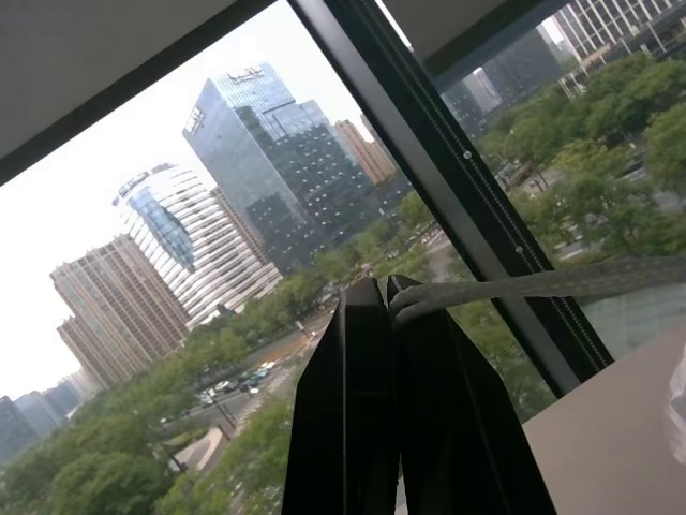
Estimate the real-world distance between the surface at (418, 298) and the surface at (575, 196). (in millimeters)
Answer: The direct distance between the surface at (418, 298) and the surface at (575, 196) works out to 963 millimeters.
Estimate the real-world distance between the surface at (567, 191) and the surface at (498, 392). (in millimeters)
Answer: The direct distance between the surface at (567, 191) and the surface at (498, 392) works out to 961 millimeters.
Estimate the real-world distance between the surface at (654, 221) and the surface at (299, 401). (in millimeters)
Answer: The direct distance between the surface at (654, 221) and the surface at (299, 401) works out to 1109 millimeters.
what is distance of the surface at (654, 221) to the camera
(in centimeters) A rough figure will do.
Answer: In camera coordinates, the surface at (654, 221) has a depth of 92 centimeters.
